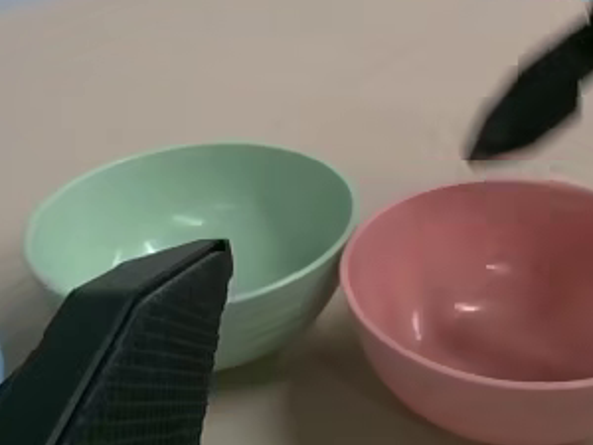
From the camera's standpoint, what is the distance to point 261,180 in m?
0.391

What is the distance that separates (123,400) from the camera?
7.2 cm

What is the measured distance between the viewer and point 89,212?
0.369m

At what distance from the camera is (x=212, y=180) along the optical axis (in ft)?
1.305

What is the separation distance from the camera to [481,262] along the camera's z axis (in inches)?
13.45

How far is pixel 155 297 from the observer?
8.0cm

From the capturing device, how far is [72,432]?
0.064m

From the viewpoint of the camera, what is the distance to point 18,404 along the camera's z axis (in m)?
0.067
